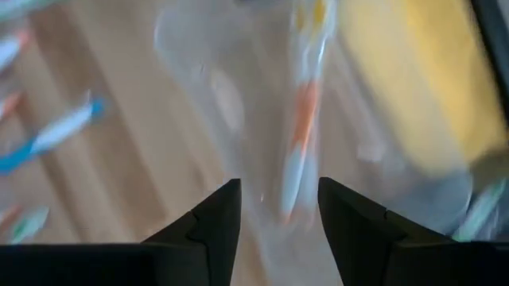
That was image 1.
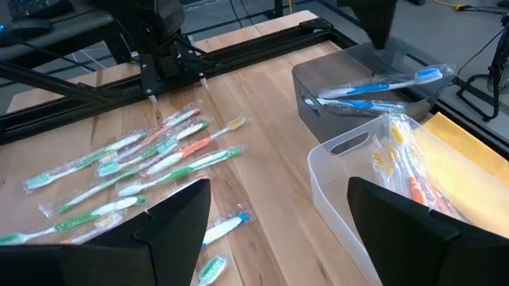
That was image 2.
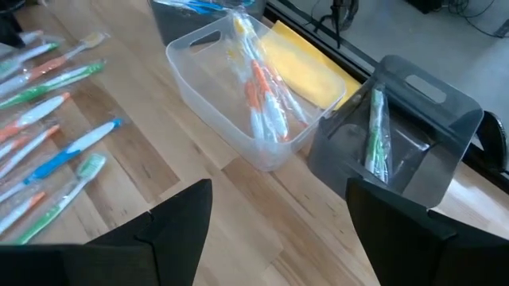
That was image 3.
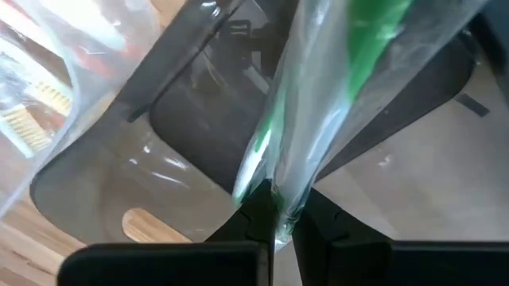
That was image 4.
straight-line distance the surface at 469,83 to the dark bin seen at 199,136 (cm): 16.6
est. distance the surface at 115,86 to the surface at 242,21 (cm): 9.5
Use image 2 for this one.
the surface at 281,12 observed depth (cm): 251.0
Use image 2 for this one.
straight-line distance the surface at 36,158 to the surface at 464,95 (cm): 211.9
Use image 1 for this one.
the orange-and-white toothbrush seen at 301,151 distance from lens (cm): 23.6
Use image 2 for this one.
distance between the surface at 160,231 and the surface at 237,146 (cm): 34.2
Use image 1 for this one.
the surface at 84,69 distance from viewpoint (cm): 22.8
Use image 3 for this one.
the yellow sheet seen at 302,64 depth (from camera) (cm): 43.1
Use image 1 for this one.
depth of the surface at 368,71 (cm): 23.1
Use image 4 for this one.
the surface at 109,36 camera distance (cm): 14.9
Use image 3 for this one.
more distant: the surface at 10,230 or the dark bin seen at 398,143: dark bin seen at 398,143
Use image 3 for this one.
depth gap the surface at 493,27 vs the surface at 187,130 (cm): 191.6
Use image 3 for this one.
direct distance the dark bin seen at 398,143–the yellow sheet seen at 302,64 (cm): 19.4
